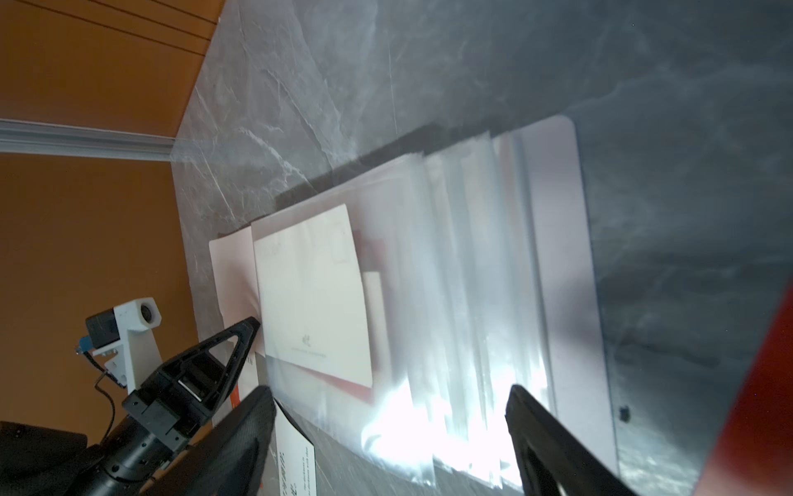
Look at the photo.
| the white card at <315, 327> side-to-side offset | 50 millimeters left |
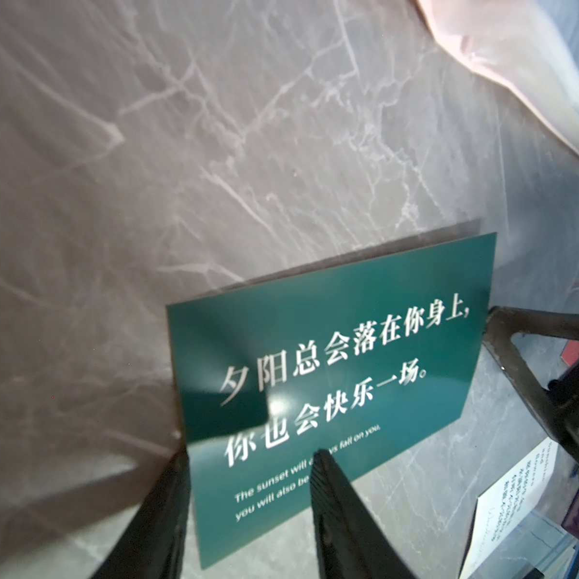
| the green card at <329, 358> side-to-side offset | 27 millimeters right |
